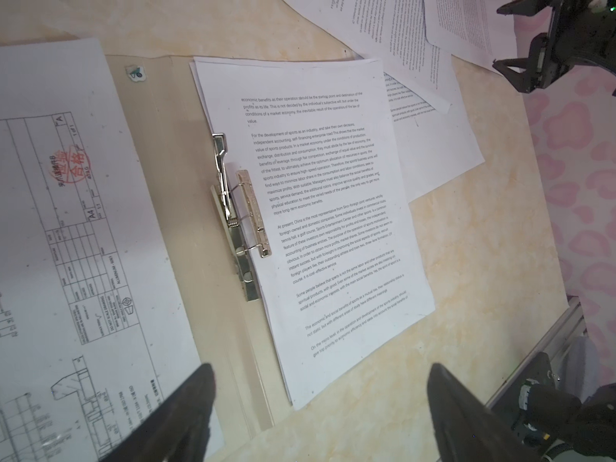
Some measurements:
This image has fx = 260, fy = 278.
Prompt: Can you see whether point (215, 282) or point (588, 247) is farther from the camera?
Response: point (588, 247)

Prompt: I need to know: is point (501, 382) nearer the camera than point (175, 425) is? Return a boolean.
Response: false

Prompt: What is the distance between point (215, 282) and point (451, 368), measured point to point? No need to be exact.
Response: 13 in

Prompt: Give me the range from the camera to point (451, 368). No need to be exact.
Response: 14 in

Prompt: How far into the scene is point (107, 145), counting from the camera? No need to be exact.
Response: 8 in

